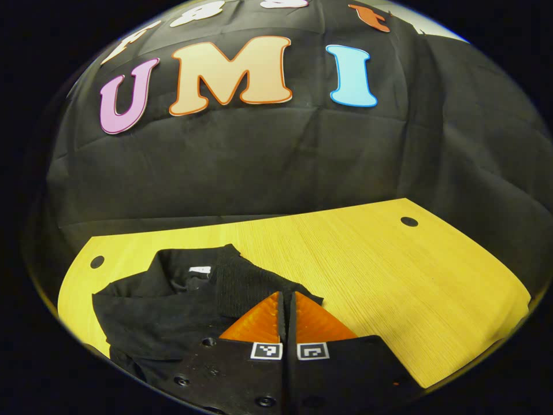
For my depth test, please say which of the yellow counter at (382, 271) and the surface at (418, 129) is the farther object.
The surface at (418, 129) is further away.
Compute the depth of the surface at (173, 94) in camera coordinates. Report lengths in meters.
The depth is 0.372 meters.
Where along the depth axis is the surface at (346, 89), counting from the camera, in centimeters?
About 43.0 centimeters.
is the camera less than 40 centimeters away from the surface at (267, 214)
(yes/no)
No.
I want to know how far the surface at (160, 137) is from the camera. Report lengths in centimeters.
43.3 centimeters, roughly.
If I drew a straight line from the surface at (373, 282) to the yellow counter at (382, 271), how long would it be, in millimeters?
I get 37 millimeters.
